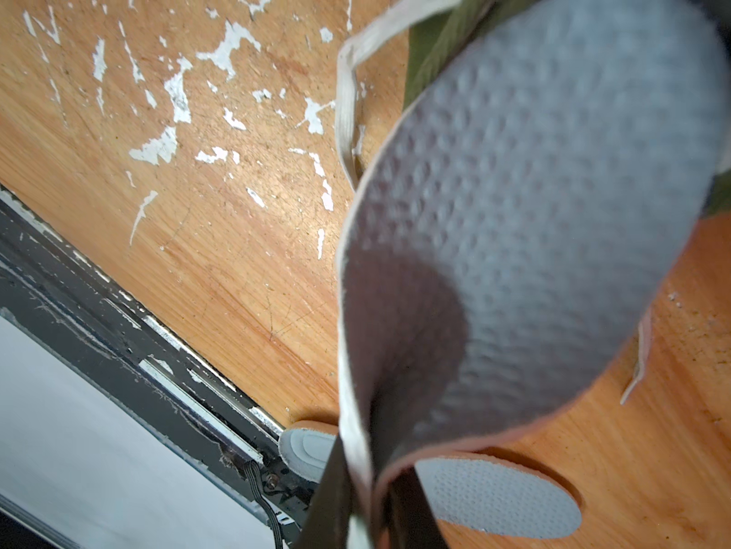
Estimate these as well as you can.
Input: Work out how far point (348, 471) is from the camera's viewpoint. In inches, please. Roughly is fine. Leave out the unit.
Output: 3
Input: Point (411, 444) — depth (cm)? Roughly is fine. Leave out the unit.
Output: 8
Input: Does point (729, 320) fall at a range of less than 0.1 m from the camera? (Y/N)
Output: N
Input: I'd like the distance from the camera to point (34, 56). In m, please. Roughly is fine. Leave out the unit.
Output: 0.18
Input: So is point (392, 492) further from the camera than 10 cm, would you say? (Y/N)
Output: N
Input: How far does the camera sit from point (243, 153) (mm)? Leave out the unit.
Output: 179
